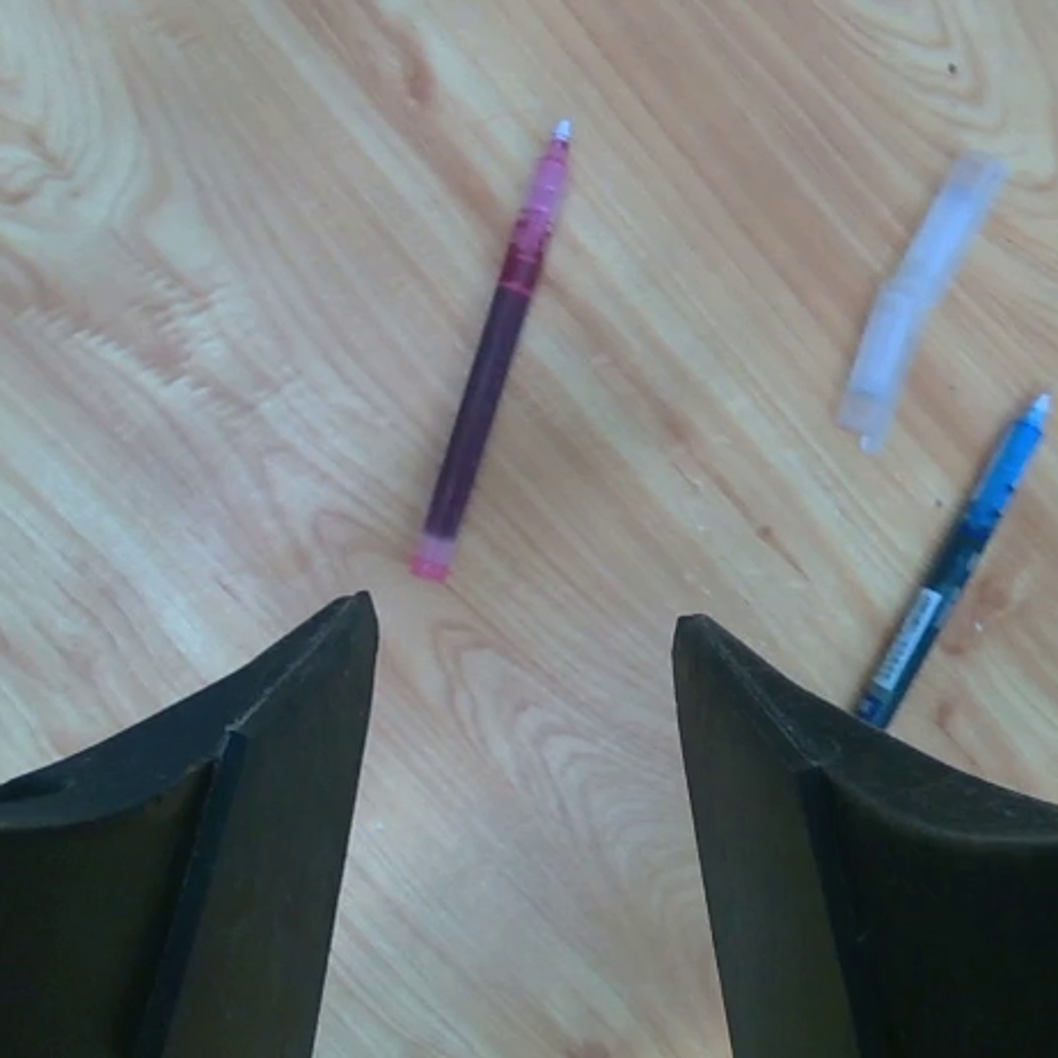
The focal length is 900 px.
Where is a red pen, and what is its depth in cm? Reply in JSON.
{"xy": [548, 186], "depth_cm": 22.4}
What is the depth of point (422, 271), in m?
0.229
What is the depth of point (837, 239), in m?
0.241
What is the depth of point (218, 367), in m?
0.225
